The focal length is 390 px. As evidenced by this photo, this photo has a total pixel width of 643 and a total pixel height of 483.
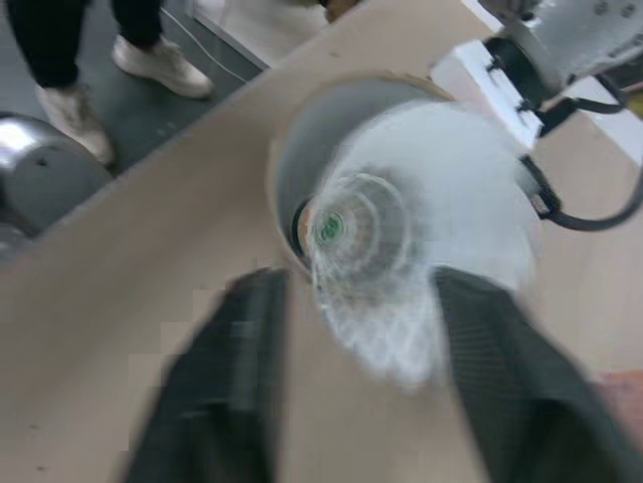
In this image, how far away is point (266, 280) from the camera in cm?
8.2

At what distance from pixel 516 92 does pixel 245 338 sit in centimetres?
16.8

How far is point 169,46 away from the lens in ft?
3.275

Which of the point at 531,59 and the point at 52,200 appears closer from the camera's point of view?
the point at 531,59

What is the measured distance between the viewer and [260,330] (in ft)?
0.219

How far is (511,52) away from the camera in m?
0.176

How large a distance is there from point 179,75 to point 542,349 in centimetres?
114.7

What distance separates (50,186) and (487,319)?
0.311 metres

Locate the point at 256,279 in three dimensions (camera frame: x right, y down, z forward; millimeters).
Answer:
(-14, 8, 82)

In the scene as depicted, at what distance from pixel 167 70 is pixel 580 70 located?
1.050m

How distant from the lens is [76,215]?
7.71 inches

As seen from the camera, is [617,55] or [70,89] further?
[70,89]

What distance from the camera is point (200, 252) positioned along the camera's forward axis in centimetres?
21.3

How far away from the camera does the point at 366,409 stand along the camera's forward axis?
20.4 cm

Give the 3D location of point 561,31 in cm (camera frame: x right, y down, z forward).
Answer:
(10.5, -9.3, 17.3)

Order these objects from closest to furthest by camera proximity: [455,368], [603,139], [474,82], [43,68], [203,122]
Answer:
1. [455,368]
2. [474,82]
3. [203,122]
4. [603,139]
5. [43,68]

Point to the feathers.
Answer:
(402,261)

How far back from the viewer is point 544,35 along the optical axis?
17.3 centimetres
